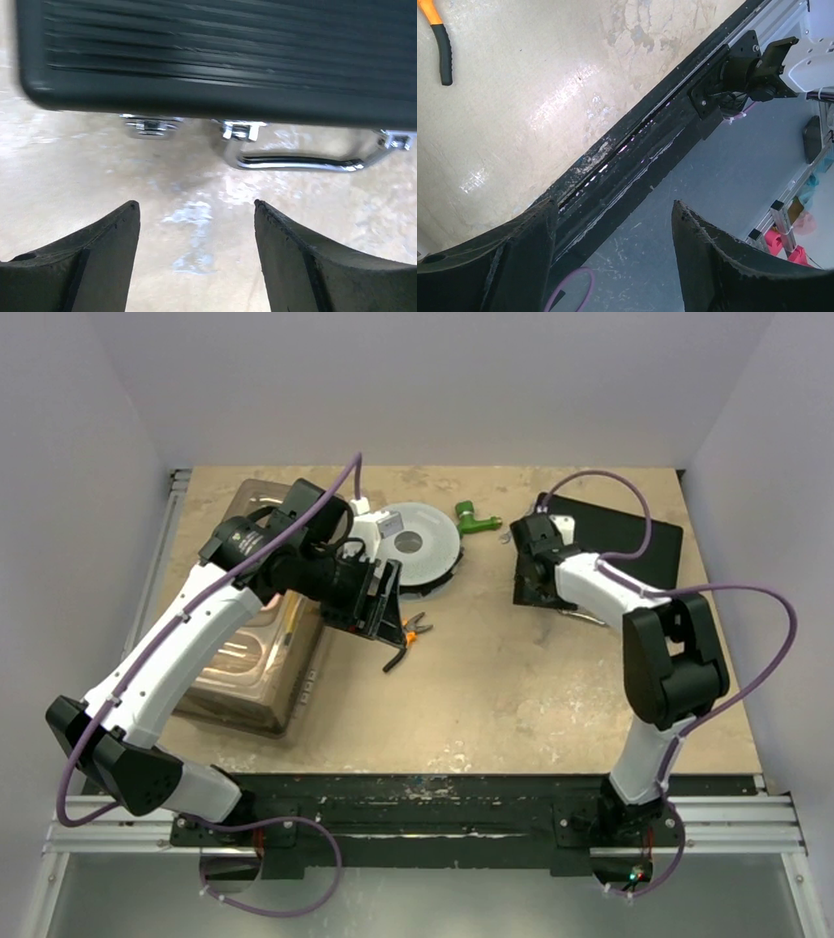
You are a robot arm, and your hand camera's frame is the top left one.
Comparing the chrome handle at (304, 159) with the surface at (213, 112), the object at greater depth is the chrome handle at (304, 159).
The chrome latch at (147, 124) lies at roughly 130 millimeters from the camera.
The distance from the camera to the surface at (95, 164) comes out to 171 millimeters.
In terms of distance to the camera, between the surface at (239, 126) and the surface at (316, 160) the larger belongs to the surface at (316, 160).
Measured from the camera, the farther of the surface at (289, 296) and the surface at (115, 159) is the surface at (115, 159).
The distance from the surface at (239, 126) to the chrome handle at (304, 159) is 68 millimeters.
The distance between the lens and the surface at (99, 122) is 166 millimeters.
